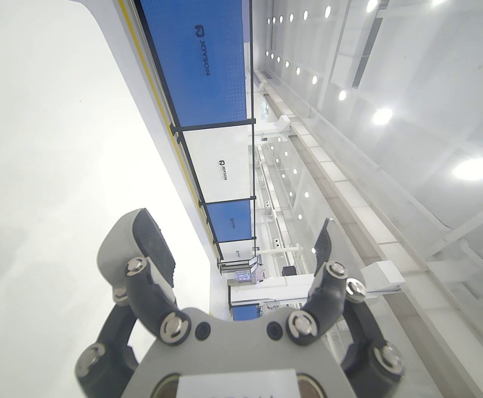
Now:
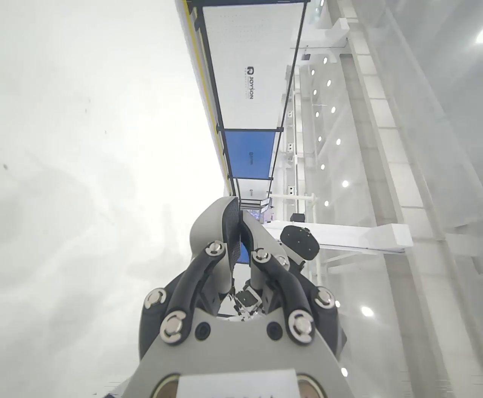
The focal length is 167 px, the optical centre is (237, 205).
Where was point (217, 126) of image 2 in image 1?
[199, 202]
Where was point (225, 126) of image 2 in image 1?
[206, 201]
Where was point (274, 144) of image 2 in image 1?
[251, 209]
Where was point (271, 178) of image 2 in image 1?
[254, 237]
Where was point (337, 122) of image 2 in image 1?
[301, 180]
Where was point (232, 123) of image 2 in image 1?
[212, 198]
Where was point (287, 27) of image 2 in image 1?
[242, 136]
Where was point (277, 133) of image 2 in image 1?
[251, 200]
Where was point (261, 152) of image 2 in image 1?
[242, 217]
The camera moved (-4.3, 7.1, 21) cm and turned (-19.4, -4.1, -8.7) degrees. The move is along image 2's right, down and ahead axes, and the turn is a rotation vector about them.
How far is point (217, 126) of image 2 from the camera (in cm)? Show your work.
Match in image 1: (199, 202)
Lens distortion: small
Corrected for the turn = (199, 202) rotated by (19.4, 4.1, 8.7) degrees = (215, 138)
Disparity in y = 138 - 126 = 12 px
Pixels from centre = 138 - 205 = -67 px
Depth = (focal length * move down - pixels from centre * move ahead) / disparity = (167 * 7.1 - (-67) * 21) / 12 = (1185.7 - (-1407)) / 12 = 2592.7 / 12 = 216.1 cm
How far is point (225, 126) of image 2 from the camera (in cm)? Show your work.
Match in image 1: (206, 201)
Lens distortion: small
Corrected for the turn = (206, 201) rotated by (19.4, 4.1, 8.7) degrees = (222, 138)
Disparity in y = 138 - 126 = 12 px
Pixels from centre = 138 - 205 = -67 px
Depth = (focal length * move down - pixels from centre * move ahead) / disparity = (167 * 7.1 - (-67) * 21) / 12 = (1185.7 - (-1407)) / 12 = 2592.7 / 12 = 216.1 cm
